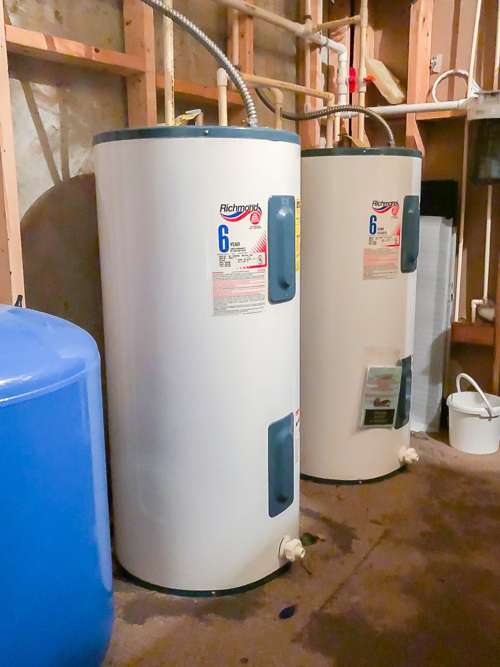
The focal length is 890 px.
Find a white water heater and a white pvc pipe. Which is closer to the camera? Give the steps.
White water heater: pixel (200, 352), depth ≈ 266.6 cm
White pvc pipe: pixel (419, 107), depth ≈ 389.3 cm
Comparison: 266.6 < 389.3
Answer: white water heater
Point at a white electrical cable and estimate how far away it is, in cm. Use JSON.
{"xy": [454, 74], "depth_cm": 398.8}
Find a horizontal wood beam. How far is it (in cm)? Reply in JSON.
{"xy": [101, 61], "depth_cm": 294.1}
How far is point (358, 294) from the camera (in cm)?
331.8
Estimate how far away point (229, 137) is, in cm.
257.0
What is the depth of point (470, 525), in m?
3.206
